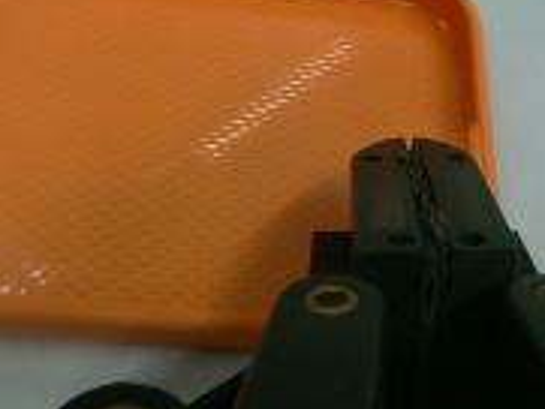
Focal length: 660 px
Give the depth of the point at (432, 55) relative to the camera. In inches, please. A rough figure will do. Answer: 5 in
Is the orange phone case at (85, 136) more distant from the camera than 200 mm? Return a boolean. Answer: False
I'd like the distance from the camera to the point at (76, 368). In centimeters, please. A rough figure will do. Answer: 10 cm
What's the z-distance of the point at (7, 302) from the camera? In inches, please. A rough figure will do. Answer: 4 in
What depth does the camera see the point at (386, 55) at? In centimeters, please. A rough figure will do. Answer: 13 cm
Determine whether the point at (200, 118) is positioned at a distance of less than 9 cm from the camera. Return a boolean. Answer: False
